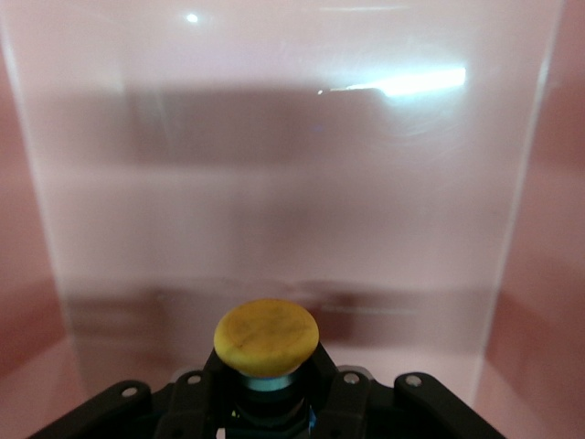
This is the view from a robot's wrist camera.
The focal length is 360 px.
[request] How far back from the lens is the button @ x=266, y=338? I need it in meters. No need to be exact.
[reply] 0.13 meters
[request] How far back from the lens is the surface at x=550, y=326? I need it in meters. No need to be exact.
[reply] 0.13 meters
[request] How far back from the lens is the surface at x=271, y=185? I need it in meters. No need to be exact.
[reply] 0.16 meters
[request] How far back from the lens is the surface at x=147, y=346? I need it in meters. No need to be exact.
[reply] 0.20 meters
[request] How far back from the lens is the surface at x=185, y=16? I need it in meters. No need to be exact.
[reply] 0.14 meters
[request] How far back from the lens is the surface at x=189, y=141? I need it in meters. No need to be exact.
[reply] 0.16 meters
